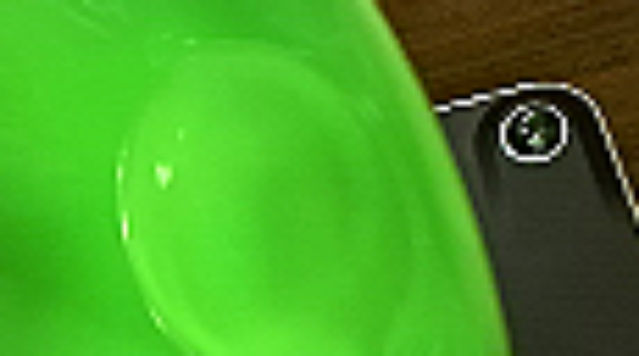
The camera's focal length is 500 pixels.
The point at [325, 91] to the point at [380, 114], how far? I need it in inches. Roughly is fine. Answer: About 2 inches
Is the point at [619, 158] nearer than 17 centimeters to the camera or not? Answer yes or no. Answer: No
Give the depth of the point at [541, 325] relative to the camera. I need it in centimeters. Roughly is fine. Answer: About 39 centimeters
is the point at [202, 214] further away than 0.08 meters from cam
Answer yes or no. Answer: Yes
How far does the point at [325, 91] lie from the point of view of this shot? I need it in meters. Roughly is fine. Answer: About 0.15 meters
